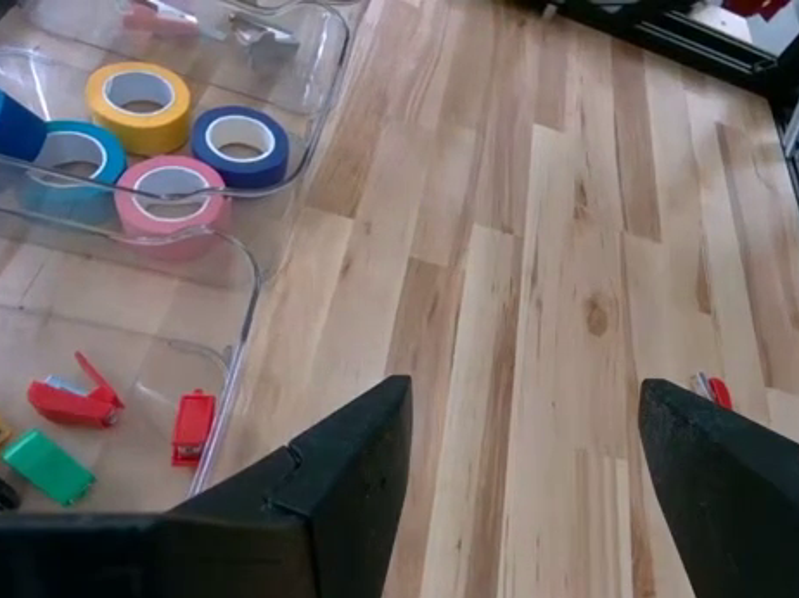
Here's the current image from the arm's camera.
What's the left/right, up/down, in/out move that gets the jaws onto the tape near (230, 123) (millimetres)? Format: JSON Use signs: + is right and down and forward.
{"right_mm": -184, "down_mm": -49, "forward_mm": 311}
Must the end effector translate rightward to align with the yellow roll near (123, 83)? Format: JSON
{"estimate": false}
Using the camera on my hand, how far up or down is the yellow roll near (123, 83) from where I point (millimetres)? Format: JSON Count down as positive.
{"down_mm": -75}
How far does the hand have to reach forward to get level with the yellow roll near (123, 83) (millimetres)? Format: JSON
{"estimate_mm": 308}
